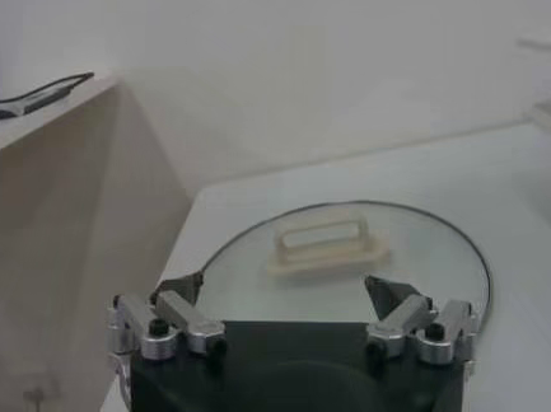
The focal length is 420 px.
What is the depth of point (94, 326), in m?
0.815
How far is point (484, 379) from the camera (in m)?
0.282
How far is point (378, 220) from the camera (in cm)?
47.5
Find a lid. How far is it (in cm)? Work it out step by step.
Pixel: (433, 260)
Endpoints: (210, 261), (484, 261)
Apparent size = 484 - 210 = 274 px
Actual size ≈ 28.0 cm
Depth = focal length × actual size / apparent size = 420 × 28.0 / 274 = 42.9 cm
